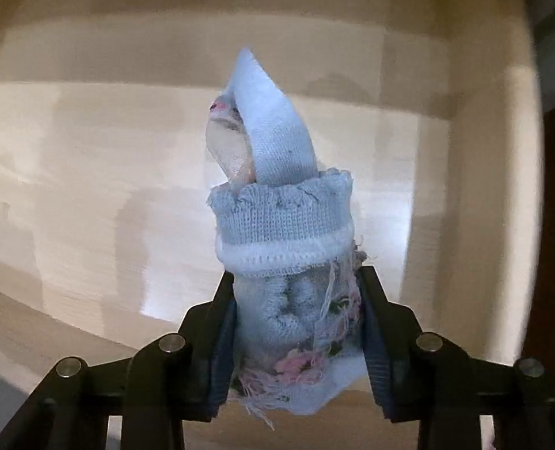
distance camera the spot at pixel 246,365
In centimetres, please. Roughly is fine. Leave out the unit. 10
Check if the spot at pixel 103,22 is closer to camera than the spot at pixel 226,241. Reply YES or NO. NO
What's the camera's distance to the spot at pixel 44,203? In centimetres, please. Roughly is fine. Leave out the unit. 19
